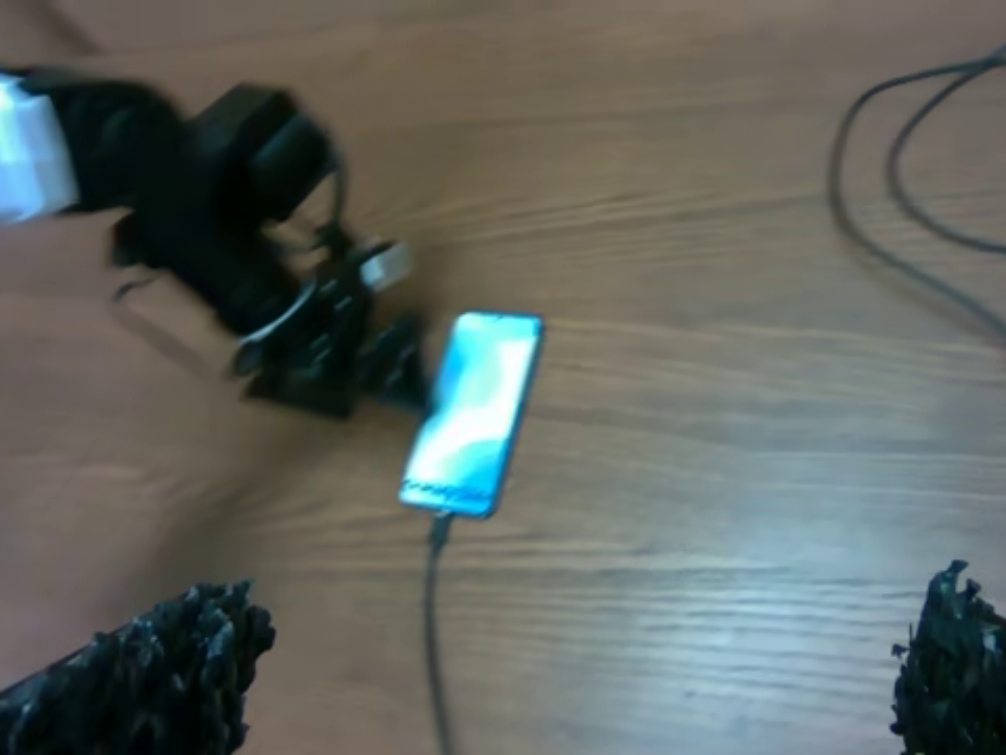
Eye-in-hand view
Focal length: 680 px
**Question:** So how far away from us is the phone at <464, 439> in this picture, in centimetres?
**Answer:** 50.2 cm

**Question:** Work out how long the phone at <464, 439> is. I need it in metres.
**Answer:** 0.158 m

